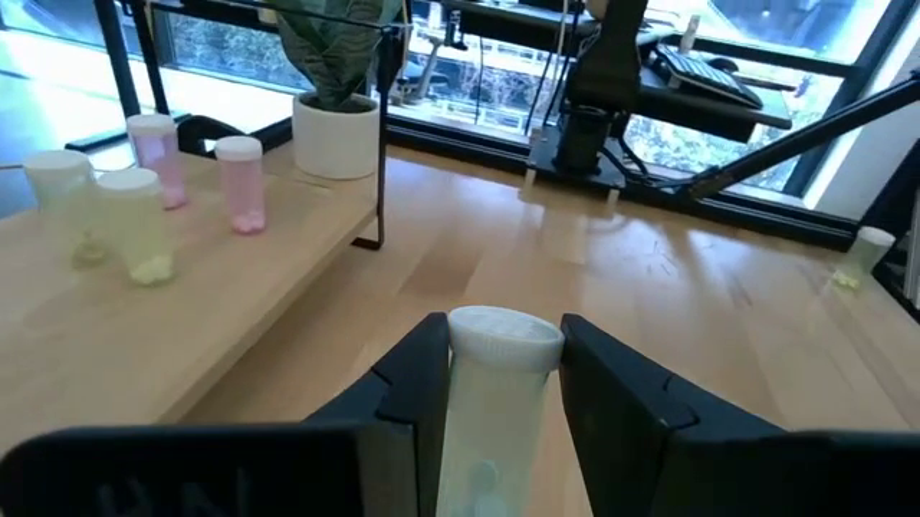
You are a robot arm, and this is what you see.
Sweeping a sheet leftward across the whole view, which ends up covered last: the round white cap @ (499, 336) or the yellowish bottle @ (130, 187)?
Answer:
the yellowish bottle
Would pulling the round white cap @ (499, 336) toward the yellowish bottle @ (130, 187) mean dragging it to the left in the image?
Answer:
yes
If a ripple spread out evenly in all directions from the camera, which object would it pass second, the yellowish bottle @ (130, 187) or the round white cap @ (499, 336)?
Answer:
the yellowish bottle
